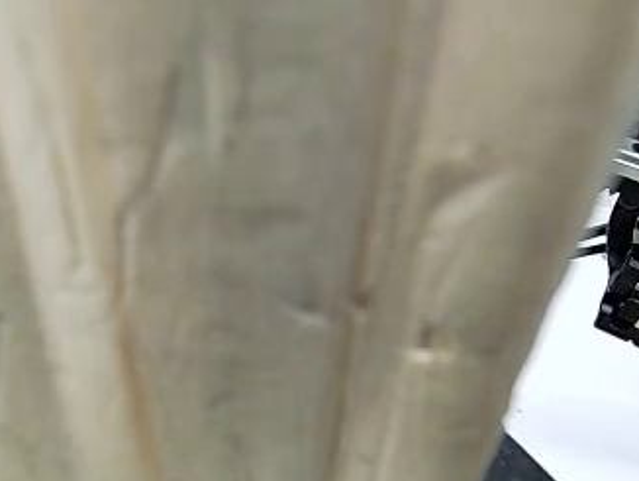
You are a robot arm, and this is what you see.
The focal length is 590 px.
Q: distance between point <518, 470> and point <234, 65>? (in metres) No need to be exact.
0.05 metres

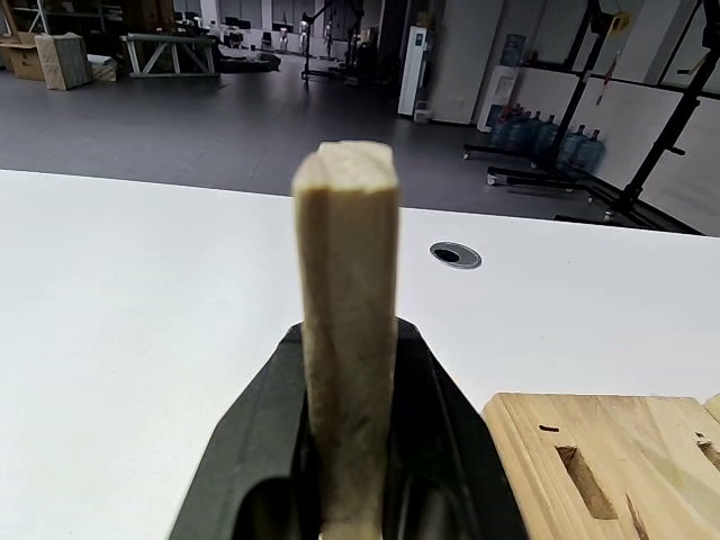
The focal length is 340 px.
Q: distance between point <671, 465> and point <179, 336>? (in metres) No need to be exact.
0.30 metres

